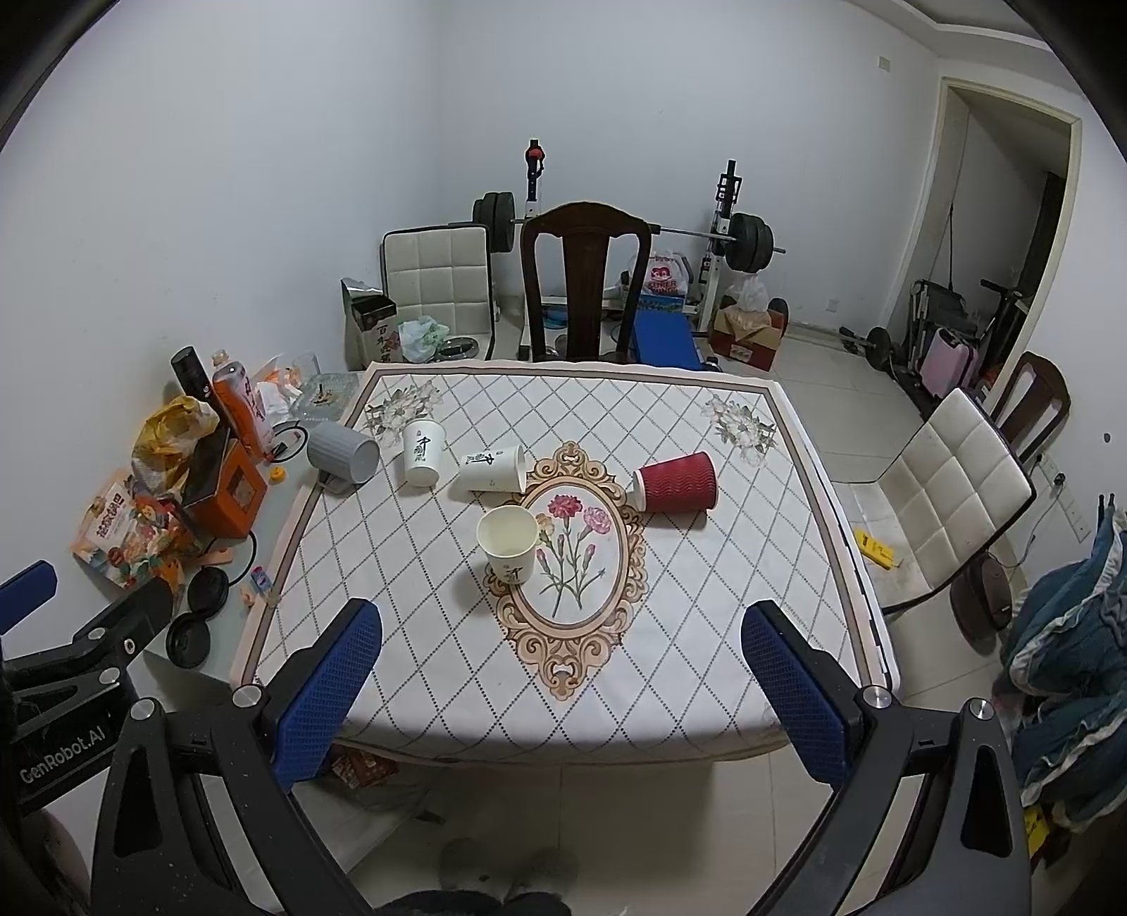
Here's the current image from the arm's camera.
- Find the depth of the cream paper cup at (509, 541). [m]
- In this image, the depth of the cream paper cup at (509, 541) is roughly 0.527 metres.
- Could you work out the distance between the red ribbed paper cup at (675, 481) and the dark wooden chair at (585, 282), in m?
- The segment joining the red ribbed paper cup at (675, 481) and the dark wooden chair at (585, 282) has a length of 0.983 metres.
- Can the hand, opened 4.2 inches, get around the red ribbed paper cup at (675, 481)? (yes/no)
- Yes.
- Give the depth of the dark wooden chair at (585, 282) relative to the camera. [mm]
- The estimated depth of the dark wooden chair at (585, 282) from the camera is 1326 millimetres.
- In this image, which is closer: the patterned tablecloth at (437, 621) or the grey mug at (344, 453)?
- In the comparison between the patterned tablecloth at (437, 621) and the grey mug at (344, 453), the closer to the camera is the patterned tablecloth.
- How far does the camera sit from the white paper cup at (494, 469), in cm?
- The camera is separated from the white paper cup at (494, 469) by 61.2 centimetres.
